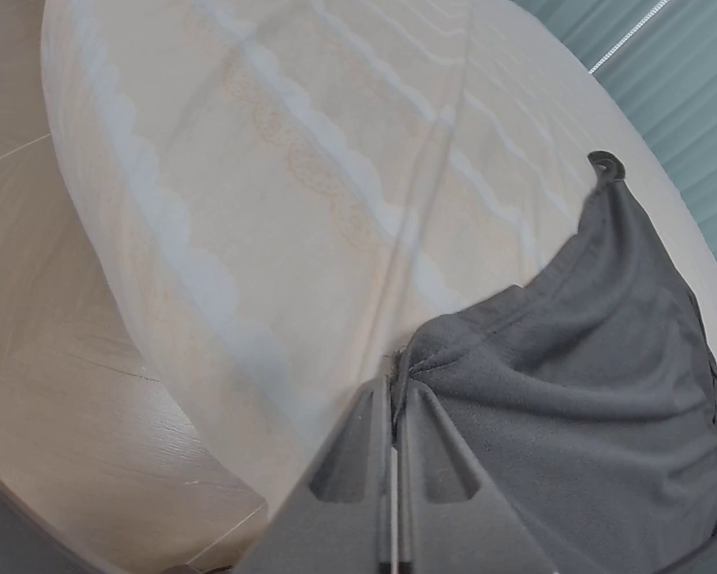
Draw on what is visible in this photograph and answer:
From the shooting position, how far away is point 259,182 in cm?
10.6

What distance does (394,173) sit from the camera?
0.432ft

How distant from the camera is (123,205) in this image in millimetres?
90

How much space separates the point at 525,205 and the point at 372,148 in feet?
0.361

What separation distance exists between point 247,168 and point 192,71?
2.42 inches

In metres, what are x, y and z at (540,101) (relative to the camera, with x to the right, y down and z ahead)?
(0.212, -0.211, 0.266)

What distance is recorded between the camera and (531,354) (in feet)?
0.418

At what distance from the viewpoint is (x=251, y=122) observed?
11.2cm

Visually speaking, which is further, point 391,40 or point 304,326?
point 391,40

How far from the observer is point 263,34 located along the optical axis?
0.420 feet

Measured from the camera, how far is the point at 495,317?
0.408ft

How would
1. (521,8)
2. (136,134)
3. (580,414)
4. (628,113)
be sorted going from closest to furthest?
(136,134), (580,414), (521,8), (628,113)

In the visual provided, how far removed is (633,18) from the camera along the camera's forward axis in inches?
24.89

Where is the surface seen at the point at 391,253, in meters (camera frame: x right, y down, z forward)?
(0.013, -0.013, 0.117)

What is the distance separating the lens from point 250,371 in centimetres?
9.3

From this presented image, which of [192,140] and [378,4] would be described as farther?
[378,4]

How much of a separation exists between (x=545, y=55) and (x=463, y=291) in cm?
64.1

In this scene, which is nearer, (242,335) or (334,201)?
(242,335)

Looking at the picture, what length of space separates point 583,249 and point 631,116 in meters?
1.555

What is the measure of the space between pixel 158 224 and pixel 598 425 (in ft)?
0.755

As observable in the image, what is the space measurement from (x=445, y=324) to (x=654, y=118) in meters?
1.703

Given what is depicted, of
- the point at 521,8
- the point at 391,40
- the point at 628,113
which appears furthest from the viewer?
the point at 628,113

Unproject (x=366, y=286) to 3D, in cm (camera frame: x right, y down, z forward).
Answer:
(0.3, 0.0, 10.9)
